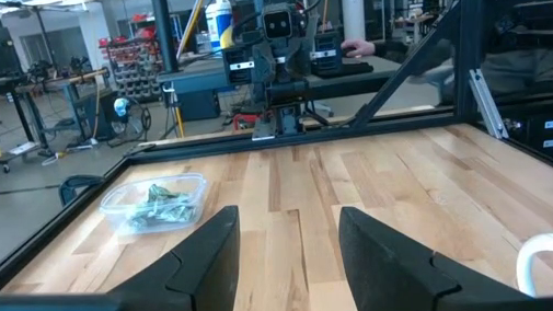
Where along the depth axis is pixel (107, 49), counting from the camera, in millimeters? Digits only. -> 3042
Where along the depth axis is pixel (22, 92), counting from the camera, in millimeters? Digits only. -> 3232
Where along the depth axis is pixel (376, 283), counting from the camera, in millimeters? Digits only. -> 81
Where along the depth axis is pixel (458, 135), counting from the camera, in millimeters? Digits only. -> 510
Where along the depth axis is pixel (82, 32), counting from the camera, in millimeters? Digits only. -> 3180
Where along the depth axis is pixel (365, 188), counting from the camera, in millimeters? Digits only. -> 415
